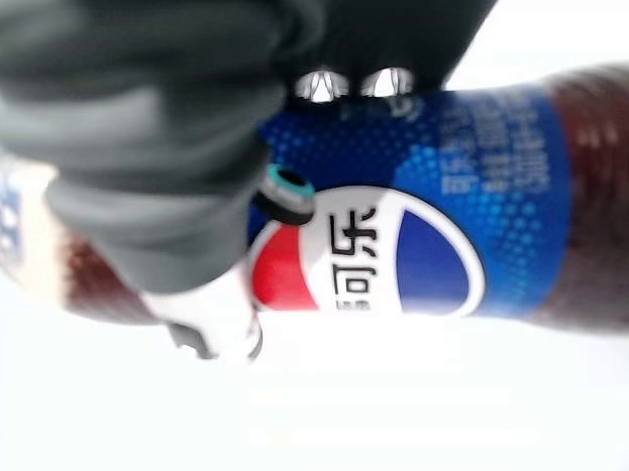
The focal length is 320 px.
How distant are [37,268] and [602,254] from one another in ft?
0.426

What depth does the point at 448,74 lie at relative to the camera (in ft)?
0.260

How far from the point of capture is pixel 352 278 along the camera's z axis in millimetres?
77

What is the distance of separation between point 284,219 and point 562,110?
0.061m

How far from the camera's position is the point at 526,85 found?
0.075m

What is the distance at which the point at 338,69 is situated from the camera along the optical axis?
0.075m

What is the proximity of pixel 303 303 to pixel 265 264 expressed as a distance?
0.017m

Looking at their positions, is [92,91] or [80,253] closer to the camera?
[92,91]

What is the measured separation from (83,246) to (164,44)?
2.38 inches

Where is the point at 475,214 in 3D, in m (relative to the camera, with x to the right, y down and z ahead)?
(0.033, -0.004, 0.067)

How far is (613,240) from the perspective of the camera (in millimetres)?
65

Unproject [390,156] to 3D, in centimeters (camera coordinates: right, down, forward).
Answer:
(1.6, -1.7, 7.0)

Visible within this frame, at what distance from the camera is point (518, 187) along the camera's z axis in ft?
0.215

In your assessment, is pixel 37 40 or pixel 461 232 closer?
pixel 37 40

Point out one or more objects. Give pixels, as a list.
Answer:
- blue label (445, 245)

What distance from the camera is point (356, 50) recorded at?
0.232 feet

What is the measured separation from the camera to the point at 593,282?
6.9cm
